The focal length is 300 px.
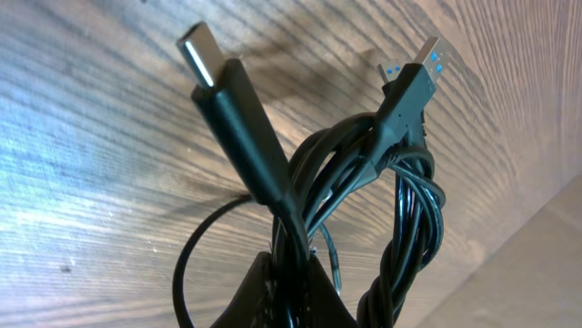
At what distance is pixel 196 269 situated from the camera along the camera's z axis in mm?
220

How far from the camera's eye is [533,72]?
0.294 metres

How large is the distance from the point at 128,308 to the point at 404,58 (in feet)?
0.850

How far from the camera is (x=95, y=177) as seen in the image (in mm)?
144

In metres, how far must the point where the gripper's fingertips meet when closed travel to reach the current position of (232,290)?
0.188

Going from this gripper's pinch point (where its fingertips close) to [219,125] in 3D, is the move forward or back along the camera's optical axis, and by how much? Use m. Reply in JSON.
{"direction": "back", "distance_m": 0.035}

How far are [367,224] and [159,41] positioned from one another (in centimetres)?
25.5

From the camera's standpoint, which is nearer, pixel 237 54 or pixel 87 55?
pixel 87 55

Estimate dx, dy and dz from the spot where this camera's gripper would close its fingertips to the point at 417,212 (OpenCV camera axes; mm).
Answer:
(64, -10, 53)

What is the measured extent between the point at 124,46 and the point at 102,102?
2.6 cm

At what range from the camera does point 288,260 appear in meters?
0.086

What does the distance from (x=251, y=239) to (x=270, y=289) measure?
0.151 meters

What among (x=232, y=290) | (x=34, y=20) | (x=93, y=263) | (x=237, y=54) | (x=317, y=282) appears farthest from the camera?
(x=232, y=290)

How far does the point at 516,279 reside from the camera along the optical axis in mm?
668

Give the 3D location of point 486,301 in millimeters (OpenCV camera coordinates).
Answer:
(459, 321, 688)

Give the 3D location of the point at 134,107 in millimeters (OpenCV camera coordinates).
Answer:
(-72, -26, 135)

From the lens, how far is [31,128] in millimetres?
120

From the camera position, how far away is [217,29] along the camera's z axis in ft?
0.435

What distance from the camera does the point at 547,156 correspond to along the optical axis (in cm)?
47.5

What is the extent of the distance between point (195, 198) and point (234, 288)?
117 millimetres

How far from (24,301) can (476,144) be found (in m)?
0.399

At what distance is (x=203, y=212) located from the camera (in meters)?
0.191

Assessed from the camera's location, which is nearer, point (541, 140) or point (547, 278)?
point (541, 140)

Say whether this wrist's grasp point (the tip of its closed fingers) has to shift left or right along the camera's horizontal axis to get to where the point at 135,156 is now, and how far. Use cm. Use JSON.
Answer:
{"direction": "left", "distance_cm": 7.8}

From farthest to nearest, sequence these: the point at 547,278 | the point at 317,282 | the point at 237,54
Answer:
the point at 547,278 → the point at 237,54 → the point at 317,282

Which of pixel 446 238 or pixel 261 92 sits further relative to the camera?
pixel 446 238

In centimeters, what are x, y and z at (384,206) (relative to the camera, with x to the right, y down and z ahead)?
(9.4, 4.3, 30.3)
